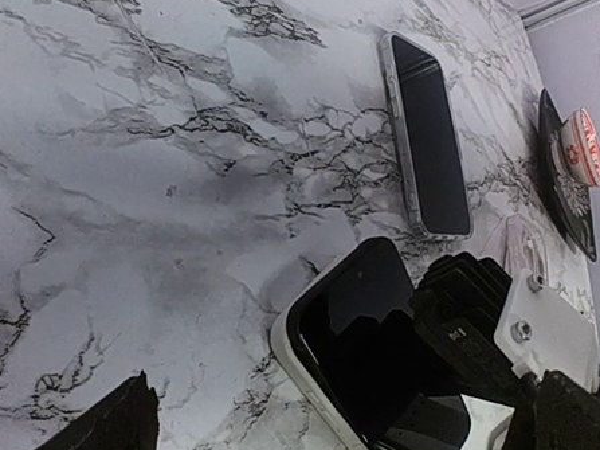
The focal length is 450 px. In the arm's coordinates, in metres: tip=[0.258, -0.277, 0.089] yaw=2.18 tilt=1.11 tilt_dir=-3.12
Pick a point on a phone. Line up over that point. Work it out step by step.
Phone: at (367, 364)
Going straight down, the gripper lands at: (175, 384)
Gap right in the picture ≈ 0.088 m
Gap up in the picture ≈ 0.008 m
Picture right, in the arm's axes = (cos(yaw), sin(yaw)) = (cos(2.18), sin(2.18)) = (-0.572, 0.820)
Picture up, in the arm's axes = (-sin(yaw), cos(yaw)) = (-0.820, -0.572)
Move = gap right × picture right + gap up × picture up = 0.088 × (-0.572, 0.820) + 0.008 × (-0.820, -0.572) = (-0.057, 0.068) m
Target = tip + move = (0.258, -0.277) + (-0.057, 0.068) = (0.201, -0.209) m
Distance to move = √((-0.057)² + 0.068²) = 0.089 m
Already lined up (within 0.02 m)? 0.089 ≥ 0.02, so no
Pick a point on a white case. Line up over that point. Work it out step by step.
White case: at (294, 359)
Going straight down, the gripper lands at: (175, 384)
Gap right in the picture ≈ 0.050 m
Gap up in the picture ≈ 0.011 m
Picture right, in the arm's axes = (cos(yaw), sin(yaw)) = (cos(2.18), sin(2.18)) = (-0.572, 0.820)
Picture up, in the arm's axes = (-sin(yaw), cos(yaw)) = (-0.820, -0.572)
Move = gap right × picture right + gap up × picture up = 0.050 × (-0.572, 0.820) + 0.011 × (-0.820, -0.572) = (-0.038, 0.035) m
Target = tip + move = (0.258, -0.277) + (-0.038, 0.035) = (0.220, -0.242) m
Distance to move = √((-0.038)² + 0.035²) = 0.052 m
Already lined up (within 0.02 m)? 0.052 ≥ 0.02, so no
